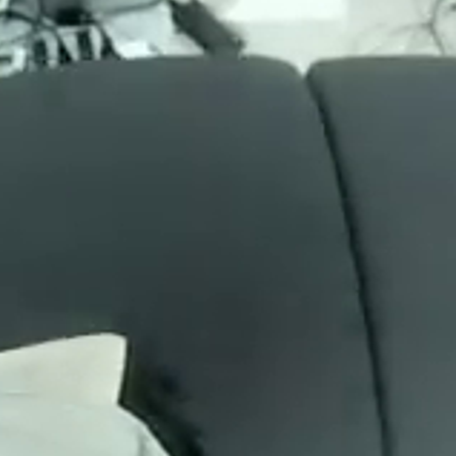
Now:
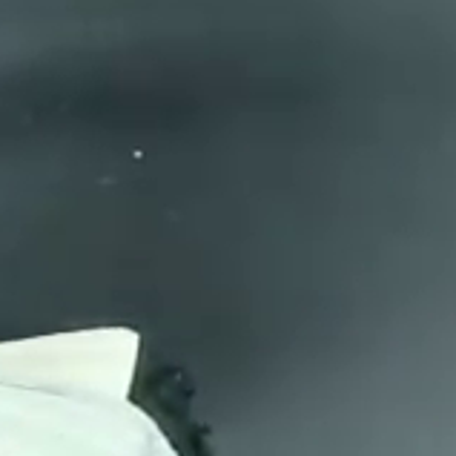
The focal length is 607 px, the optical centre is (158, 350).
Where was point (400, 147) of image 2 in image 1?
[8, 232]
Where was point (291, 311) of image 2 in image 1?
out of view
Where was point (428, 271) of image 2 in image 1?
[23, 297]
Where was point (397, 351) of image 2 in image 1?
[5, 342]
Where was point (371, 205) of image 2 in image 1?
out of view
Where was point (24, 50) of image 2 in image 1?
out of view
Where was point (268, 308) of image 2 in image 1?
out of view
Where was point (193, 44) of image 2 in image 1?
out of view
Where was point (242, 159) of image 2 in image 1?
out of view
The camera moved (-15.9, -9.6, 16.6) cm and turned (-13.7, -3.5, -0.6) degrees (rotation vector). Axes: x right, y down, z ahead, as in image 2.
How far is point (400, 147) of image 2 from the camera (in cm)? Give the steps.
Same point in image 1: (8, 232)
Lens distortion: too large to triangulate
Depth ≈ 19.2 cm
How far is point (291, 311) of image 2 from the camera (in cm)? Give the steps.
Same point in image 1: out of view, so can't triangulate
Depth ≈ 20.3 cm
